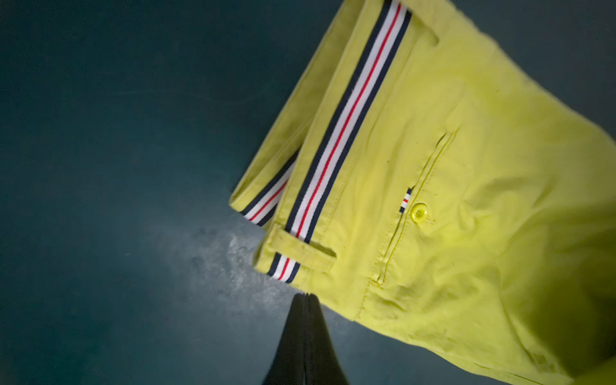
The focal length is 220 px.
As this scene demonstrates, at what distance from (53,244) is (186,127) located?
121 millimetres

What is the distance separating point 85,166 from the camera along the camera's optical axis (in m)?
0.15

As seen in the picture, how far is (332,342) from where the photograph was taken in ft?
0.68

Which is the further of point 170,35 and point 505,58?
point 505,58

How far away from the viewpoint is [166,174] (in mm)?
157

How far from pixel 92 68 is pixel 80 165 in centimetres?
6.1

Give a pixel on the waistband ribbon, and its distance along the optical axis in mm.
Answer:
(350, 109), 149 mm

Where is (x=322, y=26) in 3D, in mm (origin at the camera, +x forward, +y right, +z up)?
(159, 13, 112)

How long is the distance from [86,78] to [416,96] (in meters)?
0.23

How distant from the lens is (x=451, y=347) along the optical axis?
20.7 centimetres

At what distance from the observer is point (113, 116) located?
5.73 inches

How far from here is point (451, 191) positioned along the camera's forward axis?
0.609 feet

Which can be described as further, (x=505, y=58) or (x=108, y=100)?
(x=505, y=58)

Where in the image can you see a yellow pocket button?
(419,211)

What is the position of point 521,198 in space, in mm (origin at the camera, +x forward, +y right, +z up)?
(199, 200, -10)

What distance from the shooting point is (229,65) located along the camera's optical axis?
15.3 centimetres

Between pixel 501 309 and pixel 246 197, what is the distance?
268 mm

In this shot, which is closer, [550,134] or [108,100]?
[108,100]

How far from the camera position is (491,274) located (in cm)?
21.1
